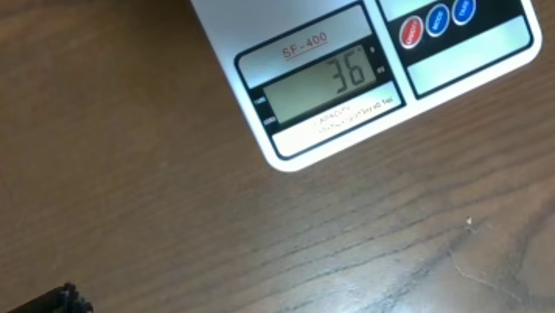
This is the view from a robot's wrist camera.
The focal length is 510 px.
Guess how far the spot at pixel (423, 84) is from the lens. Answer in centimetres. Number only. 24.1
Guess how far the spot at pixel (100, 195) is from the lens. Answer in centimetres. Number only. 26.3
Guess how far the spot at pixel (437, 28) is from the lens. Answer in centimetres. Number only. 23.7
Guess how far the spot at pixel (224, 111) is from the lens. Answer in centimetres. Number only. 26.0
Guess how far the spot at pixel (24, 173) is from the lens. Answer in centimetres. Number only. 26.4
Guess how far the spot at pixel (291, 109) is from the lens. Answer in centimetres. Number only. 24.1
